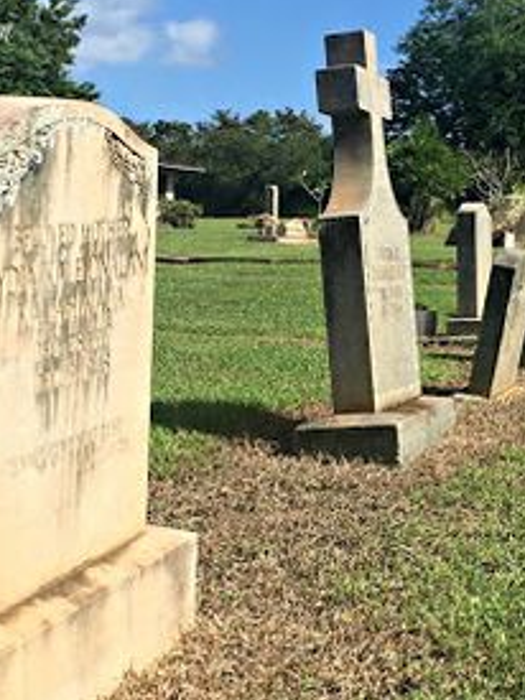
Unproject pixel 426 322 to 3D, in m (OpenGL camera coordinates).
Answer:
(1.71, 0.29, -11.50)

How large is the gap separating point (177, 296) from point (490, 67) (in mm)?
36311

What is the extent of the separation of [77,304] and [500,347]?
203 inches

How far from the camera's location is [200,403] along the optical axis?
7.52 m

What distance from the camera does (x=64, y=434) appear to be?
10.5 ft

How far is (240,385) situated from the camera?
27.3 feet

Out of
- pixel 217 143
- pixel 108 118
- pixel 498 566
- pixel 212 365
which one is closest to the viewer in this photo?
pixel 108 118

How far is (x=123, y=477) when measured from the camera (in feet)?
11.6

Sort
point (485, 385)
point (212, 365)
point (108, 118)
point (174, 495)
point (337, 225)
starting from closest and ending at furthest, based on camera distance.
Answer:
point (108, 118), point (174, 495), point (337, 225), point (485, 385), point (212, 365)

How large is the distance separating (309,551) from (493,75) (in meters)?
47.4

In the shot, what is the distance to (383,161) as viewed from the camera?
22.8 feet

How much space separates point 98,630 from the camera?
310 cm

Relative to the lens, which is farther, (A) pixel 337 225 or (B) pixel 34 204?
(A) pixel 337 225

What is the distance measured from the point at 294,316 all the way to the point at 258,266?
1011cm

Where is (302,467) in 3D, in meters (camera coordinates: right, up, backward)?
(0.21, -0.62, -5.94)

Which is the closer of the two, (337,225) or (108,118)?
(108,118)

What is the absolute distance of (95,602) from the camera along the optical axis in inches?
121

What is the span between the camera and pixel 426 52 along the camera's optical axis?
51.6m

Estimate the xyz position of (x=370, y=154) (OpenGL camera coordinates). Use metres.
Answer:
(0.66, 1.19, -6.73)

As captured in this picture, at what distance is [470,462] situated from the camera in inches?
236

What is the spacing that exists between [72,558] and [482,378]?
514 cm

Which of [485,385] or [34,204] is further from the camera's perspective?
[485,385]

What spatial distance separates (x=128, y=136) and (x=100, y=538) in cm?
122
